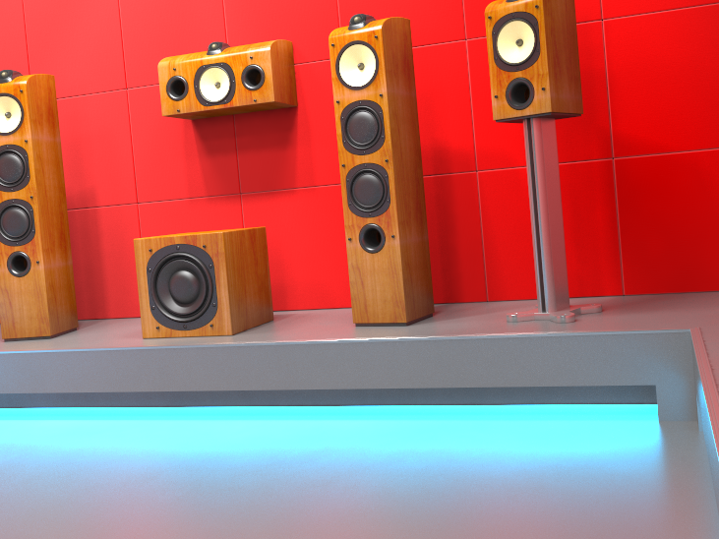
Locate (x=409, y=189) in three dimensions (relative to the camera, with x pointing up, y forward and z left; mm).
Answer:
(272, 2946, -170)

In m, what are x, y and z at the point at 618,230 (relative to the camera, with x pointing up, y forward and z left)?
(0.14, 3.16, -0.94)

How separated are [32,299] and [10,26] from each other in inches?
54.6

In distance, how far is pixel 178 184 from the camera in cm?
372

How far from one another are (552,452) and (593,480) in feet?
0.77

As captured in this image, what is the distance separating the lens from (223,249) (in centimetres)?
300

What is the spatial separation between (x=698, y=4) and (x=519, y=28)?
0.78m

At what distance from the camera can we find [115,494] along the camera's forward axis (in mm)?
2191

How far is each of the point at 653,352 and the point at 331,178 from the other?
1543mm

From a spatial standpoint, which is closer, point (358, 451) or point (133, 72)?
point (358, 451)

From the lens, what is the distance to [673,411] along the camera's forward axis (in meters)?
2.40

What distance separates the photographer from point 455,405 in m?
2.80

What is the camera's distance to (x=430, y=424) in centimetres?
260

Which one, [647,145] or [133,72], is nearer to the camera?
[647,145]

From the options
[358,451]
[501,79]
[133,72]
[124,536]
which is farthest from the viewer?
[133,72]

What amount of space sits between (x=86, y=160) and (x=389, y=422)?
2.01m

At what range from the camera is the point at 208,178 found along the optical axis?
3.67 meters

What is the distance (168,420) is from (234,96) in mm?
1249

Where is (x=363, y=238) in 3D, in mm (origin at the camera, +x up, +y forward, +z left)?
(105, 2928, -13)

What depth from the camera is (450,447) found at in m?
2.34

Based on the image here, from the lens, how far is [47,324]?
336 cm

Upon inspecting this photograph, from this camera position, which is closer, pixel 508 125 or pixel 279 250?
pixel 508 125

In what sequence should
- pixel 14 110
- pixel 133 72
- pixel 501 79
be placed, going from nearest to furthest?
pixel 501 79 → pixel 14 110 → pixel 133 72
